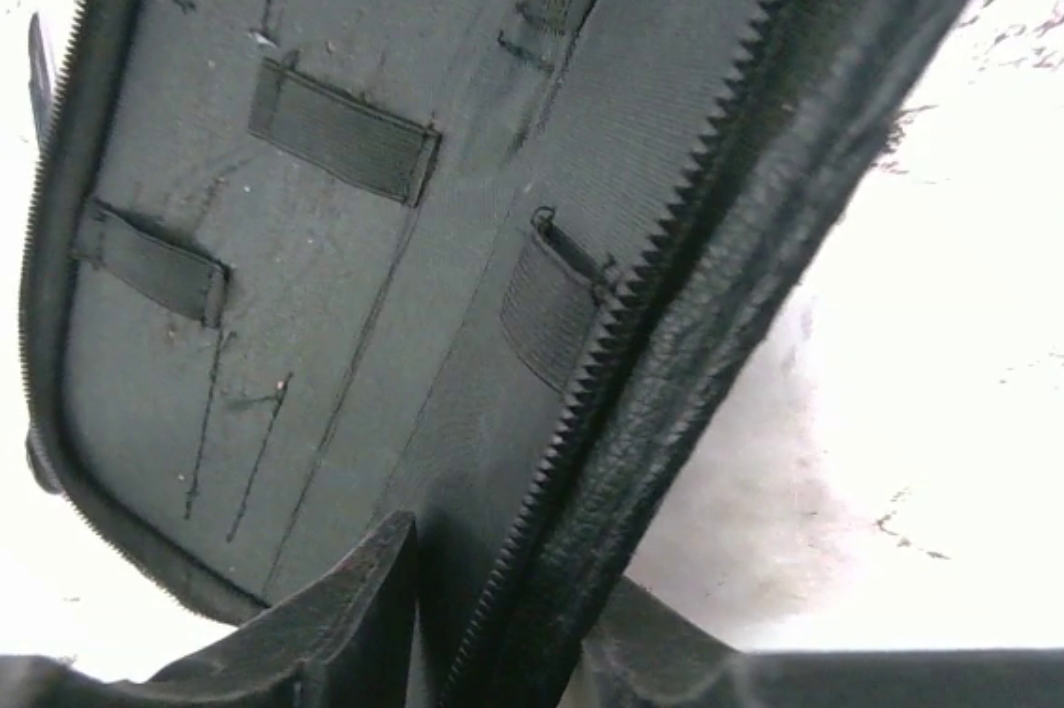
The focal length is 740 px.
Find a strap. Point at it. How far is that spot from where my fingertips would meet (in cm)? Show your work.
Where the fingertips would meet: pixel (484, 530), depth ≈ 14.9 cm
Strap: pixel (369, 147), depth ≈ 15.5 cm
Ahead = object depth − fingertip depth = 15.5 − 14.9 = 0.6 cm
Right of the fingertips ≈ -2.5 cm
Down from the fingertips ≈ -8.0 cm
Total distance = √(ahead² + right² + down²) = √(0.6² + (-2.5)² + (-8.0)²) = 8.4 cm
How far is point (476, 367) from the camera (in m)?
0.14
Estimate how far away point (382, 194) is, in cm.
15.6
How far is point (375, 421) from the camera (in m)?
0.17
